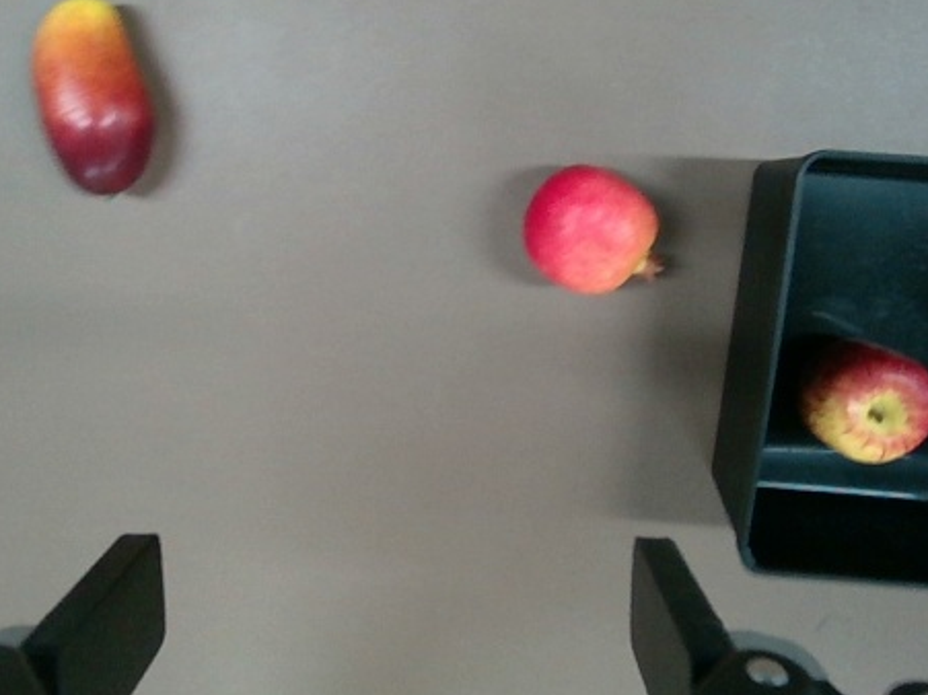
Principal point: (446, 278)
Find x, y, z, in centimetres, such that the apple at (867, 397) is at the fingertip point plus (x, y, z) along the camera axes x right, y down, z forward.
(25.6, 0.8, 29.9)
